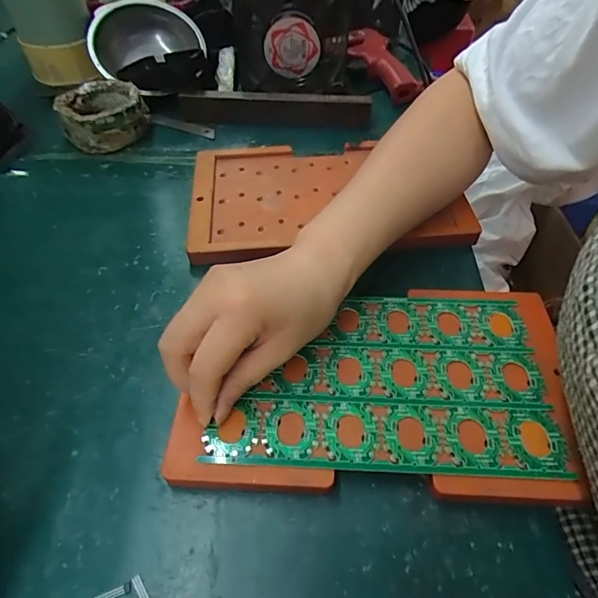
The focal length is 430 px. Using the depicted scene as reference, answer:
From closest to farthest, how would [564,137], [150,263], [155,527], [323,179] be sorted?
[155,527] → [564,137] → [150,263] → [323,179]

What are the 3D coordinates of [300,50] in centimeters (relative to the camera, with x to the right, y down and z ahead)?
(0.1, -26.7, 46.6)

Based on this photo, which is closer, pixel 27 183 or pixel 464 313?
pixel 464 313

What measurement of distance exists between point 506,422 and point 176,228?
0.293m

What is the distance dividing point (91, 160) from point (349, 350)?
336mm

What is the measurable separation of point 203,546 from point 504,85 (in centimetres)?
33.4

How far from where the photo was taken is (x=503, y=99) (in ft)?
0.942

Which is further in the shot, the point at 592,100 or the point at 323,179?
the point at 323,179

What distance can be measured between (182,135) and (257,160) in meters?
0.106

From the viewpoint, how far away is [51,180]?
0.418m

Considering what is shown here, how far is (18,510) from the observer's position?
0.235 metres

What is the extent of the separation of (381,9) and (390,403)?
571 mm

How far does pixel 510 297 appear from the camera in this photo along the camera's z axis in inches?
12.09

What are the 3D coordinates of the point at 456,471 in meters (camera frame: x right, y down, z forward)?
(0.085, 0.092, 0.232)

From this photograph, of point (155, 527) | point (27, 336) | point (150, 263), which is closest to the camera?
point (155, 527)

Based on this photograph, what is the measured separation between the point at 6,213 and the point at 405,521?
40.9cm

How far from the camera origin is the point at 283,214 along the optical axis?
14.79 inches

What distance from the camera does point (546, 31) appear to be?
0.259 meters

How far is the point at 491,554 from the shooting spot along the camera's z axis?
22.1cm

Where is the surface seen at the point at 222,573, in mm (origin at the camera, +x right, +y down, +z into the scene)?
(-39, 138, 217)

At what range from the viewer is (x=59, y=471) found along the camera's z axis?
24.9cm

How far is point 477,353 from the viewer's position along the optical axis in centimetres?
27.9

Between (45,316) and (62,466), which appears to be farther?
(45,316)
